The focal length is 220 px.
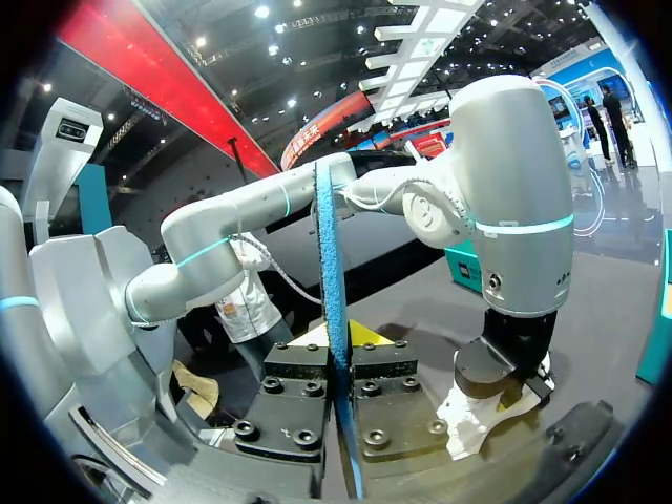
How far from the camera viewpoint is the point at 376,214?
266.1cm

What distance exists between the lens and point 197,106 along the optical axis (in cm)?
372.1

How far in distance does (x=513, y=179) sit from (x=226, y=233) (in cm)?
42.5

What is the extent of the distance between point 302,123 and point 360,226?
182.28 inches

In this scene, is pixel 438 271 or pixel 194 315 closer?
pixel 438 271

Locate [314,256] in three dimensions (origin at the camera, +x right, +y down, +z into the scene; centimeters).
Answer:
(-31.8, 17.8, 269.4)

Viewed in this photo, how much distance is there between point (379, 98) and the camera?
565.5cm

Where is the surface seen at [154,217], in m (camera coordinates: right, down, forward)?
(-5.371, -0.697, 4.756)

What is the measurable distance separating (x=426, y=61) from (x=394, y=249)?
6068 millimetres

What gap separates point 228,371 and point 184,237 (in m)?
2.96

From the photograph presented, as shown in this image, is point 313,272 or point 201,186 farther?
point 201,186

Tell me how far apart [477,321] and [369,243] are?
2.22 metres

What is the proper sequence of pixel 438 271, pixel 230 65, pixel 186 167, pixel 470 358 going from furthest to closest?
pixel 186 167
pixel 230 65
pixel 438 271
pixel 470 358

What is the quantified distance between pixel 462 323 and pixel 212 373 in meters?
3.29

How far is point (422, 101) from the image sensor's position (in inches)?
228.70

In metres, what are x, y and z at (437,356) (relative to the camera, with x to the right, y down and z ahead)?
(0.242, 0.286, 0.466)

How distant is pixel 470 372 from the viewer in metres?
0.16

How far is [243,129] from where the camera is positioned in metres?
5.26

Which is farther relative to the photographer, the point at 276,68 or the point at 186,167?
the point at 186,167

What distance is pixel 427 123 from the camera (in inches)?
237.43

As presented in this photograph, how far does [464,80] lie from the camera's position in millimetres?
5288

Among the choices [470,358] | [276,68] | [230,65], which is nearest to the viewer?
[470,358]

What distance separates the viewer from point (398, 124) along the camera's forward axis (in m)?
5.97
